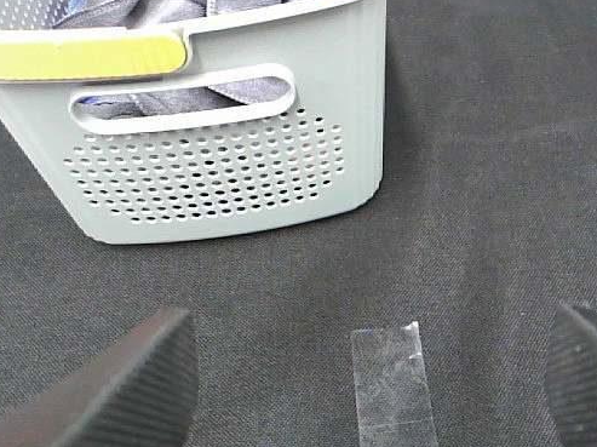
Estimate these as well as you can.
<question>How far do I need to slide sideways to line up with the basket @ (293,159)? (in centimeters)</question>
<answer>My estimate is 4.6 centimeters to the left.</answer>
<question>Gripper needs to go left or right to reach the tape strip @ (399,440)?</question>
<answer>Right, that's it.</answer>
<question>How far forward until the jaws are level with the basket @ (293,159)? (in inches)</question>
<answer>The basket @ (293,159) is 10.5 inches ahead.</answer>
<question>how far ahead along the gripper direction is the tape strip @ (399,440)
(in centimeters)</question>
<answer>Approximately 17.1 centimeters.</answer>
